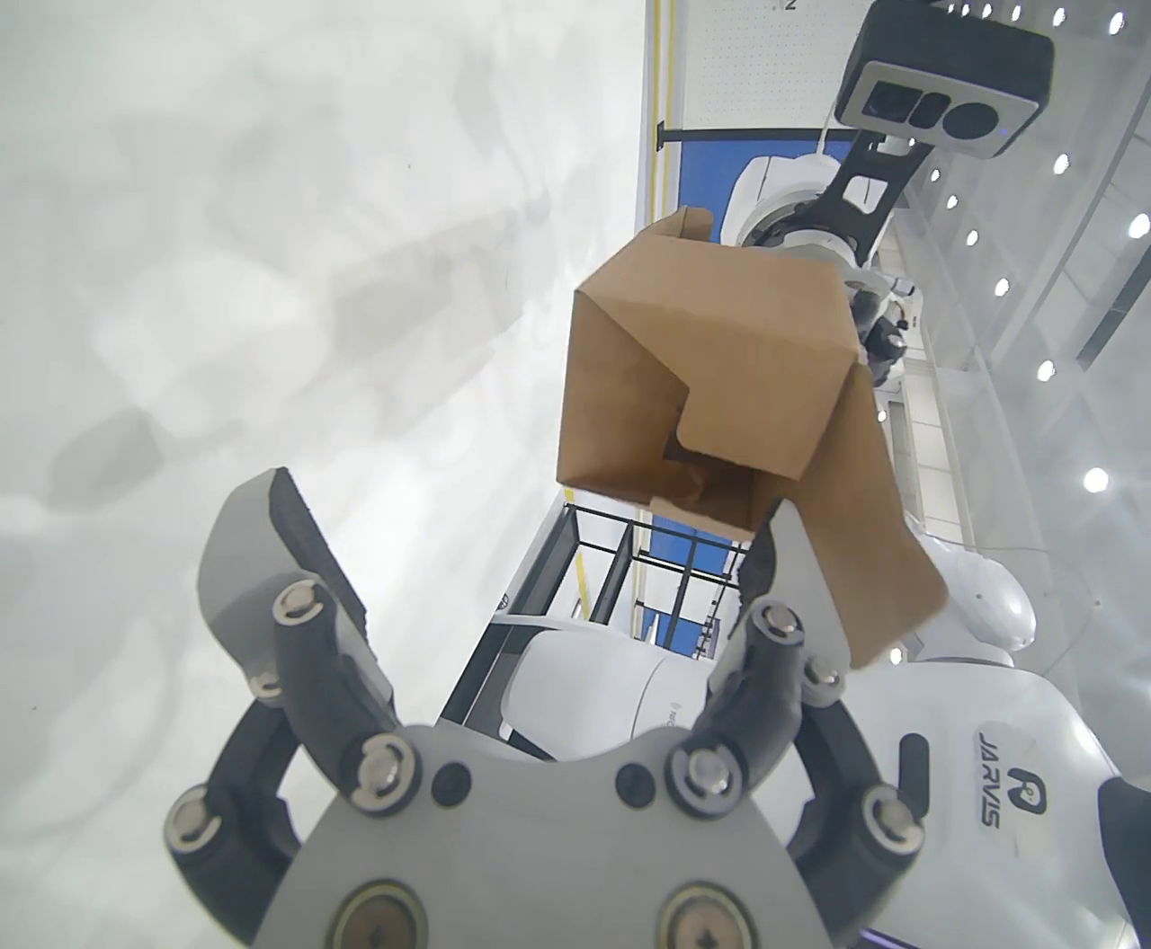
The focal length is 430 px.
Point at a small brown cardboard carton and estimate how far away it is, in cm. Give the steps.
Location: (717, 394)
Opposite edges: (575, 297), (900, 501)
Apparent span = √((900 - 575)² + (501 - 297)²) = 384 px
Physical span ≈ 10.1 cm
Distance = focal length × physical span / apparent span = 430 × 10.1 / 384 = 11.3 cm
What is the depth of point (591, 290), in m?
0.128
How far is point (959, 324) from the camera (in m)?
4.684
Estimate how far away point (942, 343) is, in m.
4.854
